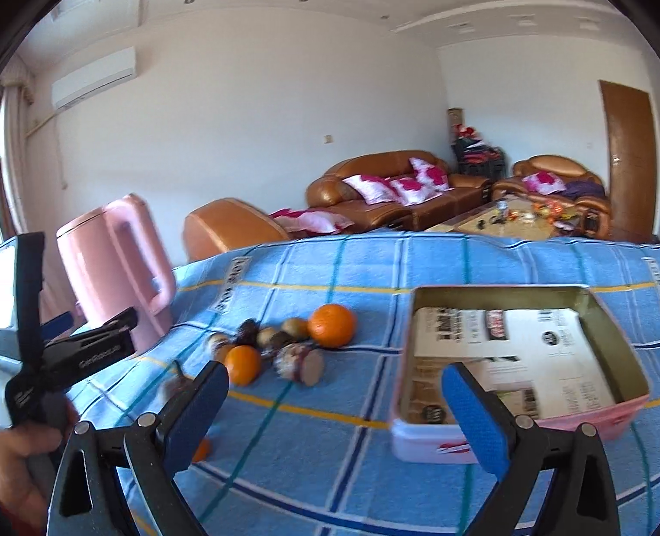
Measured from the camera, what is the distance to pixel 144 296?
313mm

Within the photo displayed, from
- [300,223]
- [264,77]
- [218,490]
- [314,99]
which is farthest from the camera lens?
[314,99]

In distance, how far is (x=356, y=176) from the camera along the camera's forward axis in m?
2.328

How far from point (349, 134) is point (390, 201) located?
3.655 feet

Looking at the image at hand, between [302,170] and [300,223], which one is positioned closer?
[300,223]

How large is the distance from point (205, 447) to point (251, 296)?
21.3 centimetres

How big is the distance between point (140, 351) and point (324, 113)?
278.3 cm

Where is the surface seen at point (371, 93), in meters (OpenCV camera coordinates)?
(0.484, -2.129, 2.701)

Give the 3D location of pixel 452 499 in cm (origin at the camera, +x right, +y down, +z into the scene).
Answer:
(7.5, 13.8, 10.1)

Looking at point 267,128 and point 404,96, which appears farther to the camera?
point 404,96

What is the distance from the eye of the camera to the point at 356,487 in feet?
0.408

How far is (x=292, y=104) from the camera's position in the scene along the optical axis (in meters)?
2.249

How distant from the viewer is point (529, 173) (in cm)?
261.6

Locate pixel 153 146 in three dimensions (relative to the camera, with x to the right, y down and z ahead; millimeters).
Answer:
(-1434, -1021, 1662)

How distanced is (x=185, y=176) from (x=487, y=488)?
240.0 cm

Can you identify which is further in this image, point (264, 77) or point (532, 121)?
point (532, 121)

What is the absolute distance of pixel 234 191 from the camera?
2.177 m

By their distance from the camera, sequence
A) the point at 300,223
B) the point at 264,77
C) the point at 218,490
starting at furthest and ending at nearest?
the point at 264,77, the point at 300,223, the point at 218,490

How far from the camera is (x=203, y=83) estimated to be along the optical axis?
5.662 feet

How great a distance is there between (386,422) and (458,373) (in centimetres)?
10.9

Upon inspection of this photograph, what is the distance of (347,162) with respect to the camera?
2.545 metres

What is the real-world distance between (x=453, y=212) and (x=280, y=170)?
67.01 inches

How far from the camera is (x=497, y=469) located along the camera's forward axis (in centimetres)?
4.9
